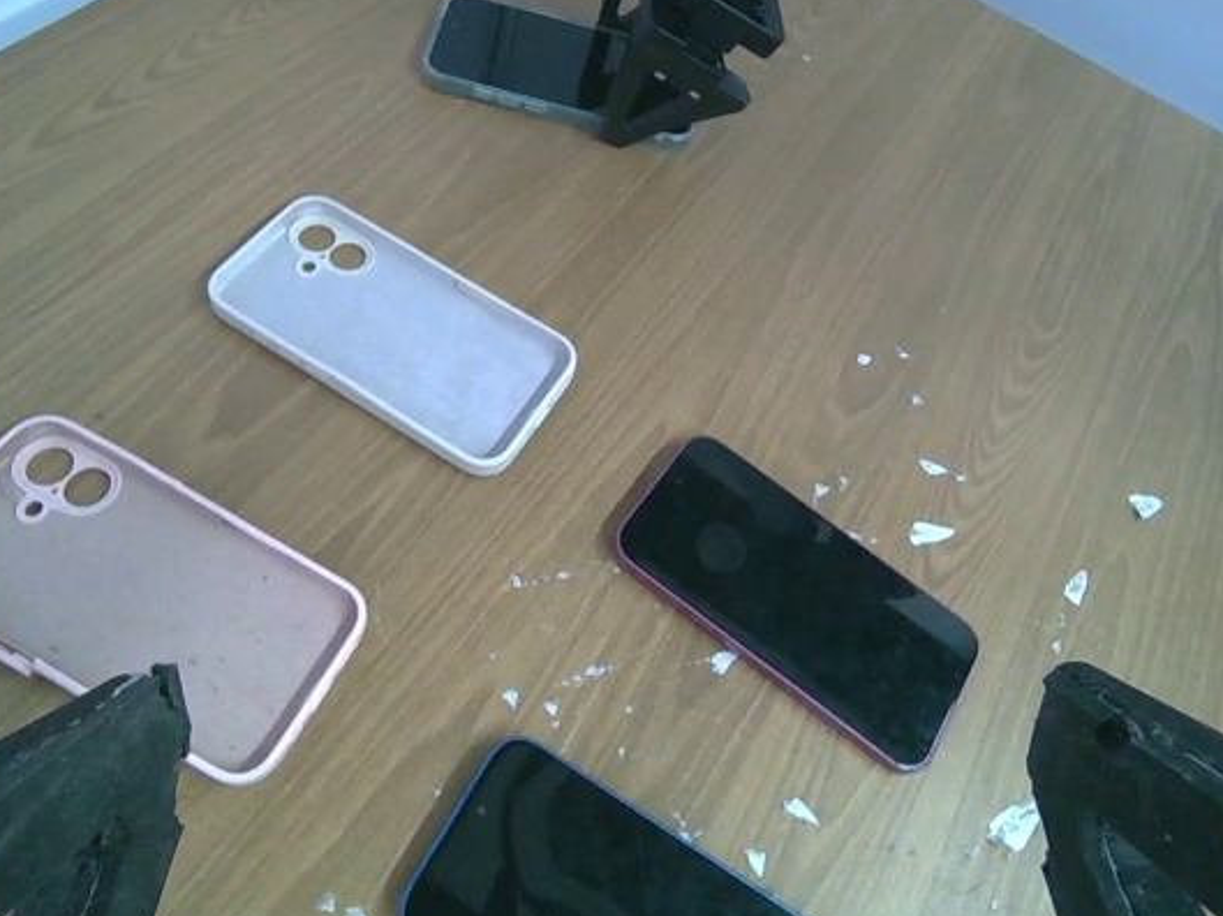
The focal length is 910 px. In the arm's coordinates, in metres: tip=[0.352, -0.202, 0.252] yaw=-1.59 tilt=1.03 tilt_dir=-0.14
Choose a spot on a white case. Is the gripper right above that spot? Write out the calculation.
White case: at (338, 297)
Where the gripper would land: (466, 899)
Error right in the image ≈ -0.072 m
Error up in the image ≈ 0.233 m
Image right, in the arm's axes = (cos(yaw), sin(yaw)) = (cos(-1.59), sin(-1.59)) = (-0.019, -1.000)
Image up, in the arm's axes = (-sin(yaw), cos(yaw)) = (1.000, -0.019)
Move = error right * image right + error up * image up = -0.072 * (-0.019, -1.000) + 0.233 * (1.000, -0.019) = (0.234, 0.068) m
Goal = tip + move = (0.352, -0.202) + (0.234, 0.068) = (0.586, -0.134) m
Length of the move = sqrt(0.234^2 + 0.068^2) = 0.244 m
Lined up (within 0.02 m)? 0.244 >= 0.02, so no
